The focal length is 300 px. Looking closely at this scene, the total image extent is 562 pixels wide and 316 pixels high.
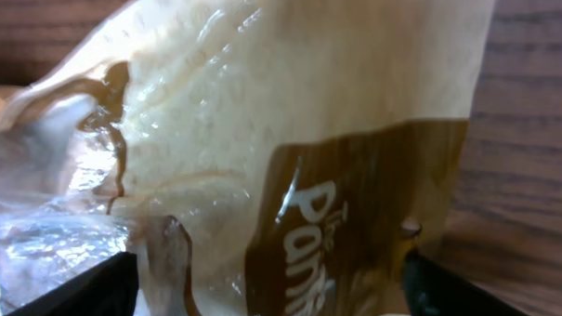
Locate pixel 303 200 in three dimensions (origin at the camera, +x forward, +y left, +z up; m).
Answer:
(0.087, -0.006, -0.012)

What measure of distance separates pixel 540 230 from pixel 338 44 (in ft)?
0.251

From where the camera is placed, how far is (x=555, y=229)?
0.084m

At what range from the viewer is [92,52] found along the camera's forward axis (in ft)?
0.305

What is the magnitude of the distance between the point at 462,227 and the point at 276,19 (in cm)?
8.0

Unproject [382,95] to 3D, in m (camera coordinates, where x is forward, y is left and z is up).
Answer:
(0.080, -0.027, 0.017)

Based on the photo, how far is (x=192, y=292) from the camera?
0.096 m

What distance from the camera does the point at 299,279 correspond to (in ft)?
0.305

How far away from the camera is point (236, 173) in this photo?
89mm

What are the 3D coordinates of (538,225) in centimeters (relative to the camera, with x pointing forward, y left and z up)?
(8.5, -7.2, -1.9)

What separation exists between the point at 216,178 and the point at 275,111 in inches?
1.07

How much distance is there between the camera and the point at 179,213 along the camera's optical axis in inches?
3.60

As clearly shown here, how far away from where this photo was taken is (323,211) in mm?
88

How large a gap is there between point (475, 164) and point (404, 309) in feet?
0.170

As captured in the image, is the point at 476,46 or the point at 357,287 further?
the point at 357,287

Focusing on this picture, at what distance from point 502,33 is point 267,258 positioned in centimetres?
8.6

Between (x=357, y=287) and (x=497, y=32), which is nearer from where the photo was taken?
(x=497, y=32)

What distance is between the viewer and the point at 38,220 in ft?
0.325

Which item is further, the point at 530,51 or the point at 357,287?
the point at 357,287

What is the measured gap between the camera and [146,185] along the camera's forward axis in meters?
0.094
